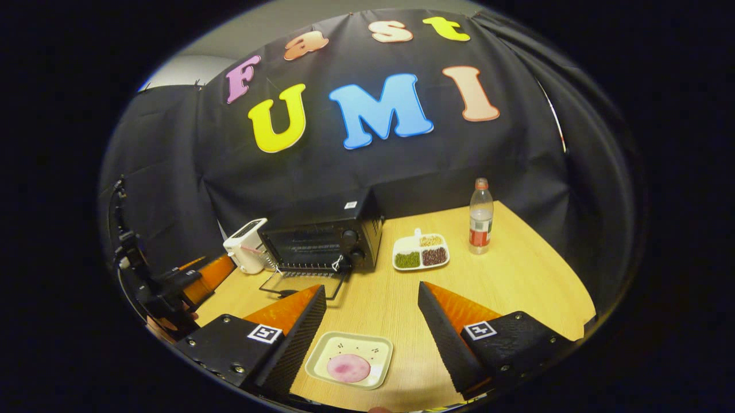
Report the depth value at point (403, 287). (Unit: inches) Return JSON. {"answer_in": 15.7}
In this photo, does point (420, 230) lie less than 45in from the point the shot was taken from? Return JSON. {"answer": true}
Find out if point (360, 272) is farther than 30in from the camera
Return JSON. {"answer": false}
